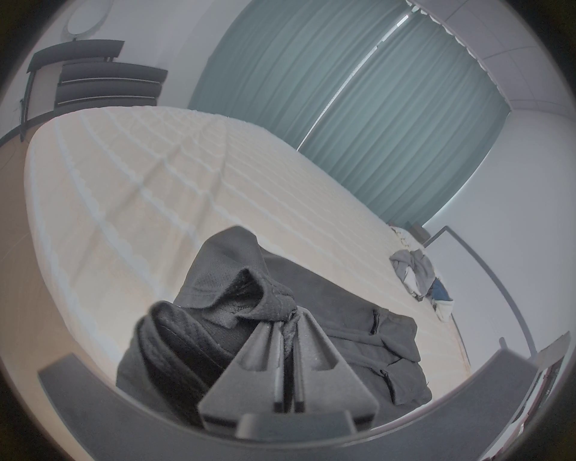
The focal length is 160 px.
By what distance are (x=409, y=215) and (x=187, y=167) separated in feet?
6.87

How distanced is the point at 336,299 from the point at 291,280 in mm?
92

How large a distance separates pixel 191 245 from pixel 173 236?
0.081 feet

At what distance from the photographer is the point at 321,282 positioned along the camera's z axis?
243 millimetres

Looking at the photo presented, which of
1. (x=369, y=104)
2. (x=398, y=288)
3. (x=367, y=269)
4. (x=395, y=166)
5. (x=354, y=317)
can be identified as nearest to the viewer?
(x=354, y=317)

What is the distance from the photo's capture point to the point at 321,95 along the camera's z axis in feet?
4.02

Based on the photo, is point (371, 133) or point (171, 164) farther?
point (371, 133)

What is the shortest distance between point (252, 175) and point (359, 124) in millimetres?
1493

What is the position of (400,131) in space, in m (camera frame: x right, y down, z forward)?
(1.120, -0.979, 1.163)

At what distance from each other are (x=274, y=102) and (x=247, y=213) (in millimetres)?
1718

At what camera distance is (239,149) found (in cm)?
47.8

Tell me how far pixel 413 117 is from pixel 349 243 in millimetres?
1666

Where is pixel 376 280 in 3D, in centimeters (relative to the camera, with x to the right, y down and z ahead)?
(24.9, 14.0, 38.9)

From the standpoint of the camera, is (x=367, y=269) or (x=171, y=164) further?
(x=367, y=269)

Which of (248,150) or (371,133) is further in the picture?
(371,133)

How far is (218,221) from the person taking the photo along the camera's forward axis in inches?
8.68

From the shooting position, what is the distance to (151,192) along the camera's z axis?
17.7cm

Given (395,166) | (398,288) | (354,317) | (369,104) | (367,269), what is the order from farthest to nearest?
(395,166) → (369,104) → (398,288) → (367,269) → (354,317)

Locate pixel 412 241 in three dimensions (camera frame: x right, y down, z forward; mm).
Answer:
(1054, 89, 1092)

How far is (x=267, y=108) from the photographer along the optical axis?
1.40m

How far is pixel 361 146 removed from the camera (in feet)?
4.46

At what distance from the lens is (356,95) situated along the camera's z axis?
44.57 inches

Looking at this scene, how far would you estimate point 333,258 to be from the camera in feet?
1.10
